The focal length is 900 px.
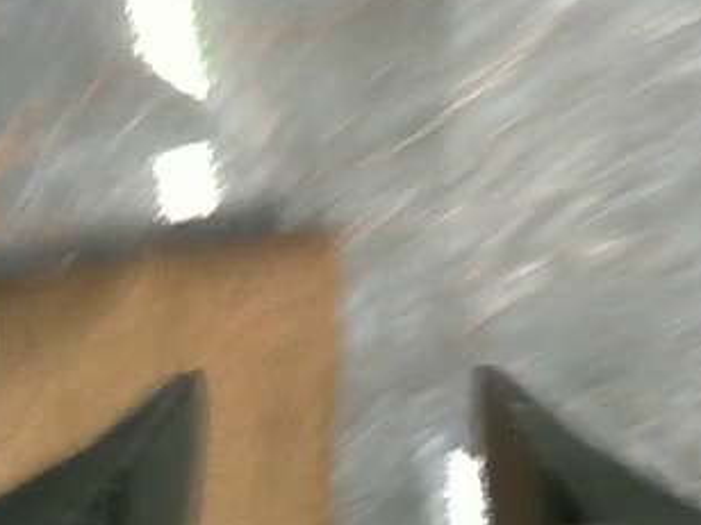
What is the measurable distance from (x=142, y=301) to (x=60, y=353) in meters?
0.02

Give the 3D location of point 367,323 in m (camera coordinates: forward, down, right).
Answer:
(0.236, 0.016, 0.004)

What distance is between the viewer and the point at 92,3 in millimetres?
176

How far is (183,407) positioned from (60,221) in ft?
0.25

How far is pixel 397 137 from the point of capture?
218 millimetres

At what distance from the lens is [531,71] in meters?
0.23

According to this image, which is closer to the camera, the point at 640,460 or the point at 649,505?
the point at 649,505

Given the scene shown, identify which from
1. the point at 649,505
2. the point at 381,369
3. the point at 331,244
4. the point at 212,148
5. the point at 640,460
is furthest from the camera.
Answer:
the point at 640,460

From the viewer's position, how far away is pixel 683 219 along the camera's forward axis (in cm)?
27.2

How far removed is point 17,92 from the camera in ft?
0.58

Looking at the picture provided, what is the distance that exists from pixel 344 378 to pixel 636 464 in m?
0.13

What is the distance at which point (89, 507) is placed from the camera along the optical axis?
0.09m

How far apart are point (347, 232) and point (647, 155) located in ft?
0.31

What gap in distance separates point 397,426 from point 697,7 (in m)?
0.14

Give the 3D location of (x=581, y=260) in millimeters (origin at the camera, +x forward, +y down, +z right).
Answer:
(261, -1, 67)

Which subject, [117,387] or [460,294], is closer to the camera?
[117,387]

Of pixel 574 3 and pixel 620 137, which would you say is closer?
pixel 574 3

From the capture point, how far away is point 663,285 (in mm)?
280

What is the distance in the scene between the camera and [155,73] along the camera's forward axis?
187mm

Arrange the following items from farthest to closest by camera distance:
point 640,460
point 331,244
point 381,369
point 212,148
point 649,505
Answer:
point 640,460 > point 381,369 > point 331,244 > point 212,148 > point 649,505

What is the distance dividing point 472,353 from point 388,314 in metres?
0.03

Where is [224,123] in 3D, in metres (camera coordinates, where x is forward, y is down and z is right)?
(0.198, -0.030, -0.028)

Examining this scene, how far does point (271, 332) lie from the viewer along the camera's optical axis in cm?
22.3
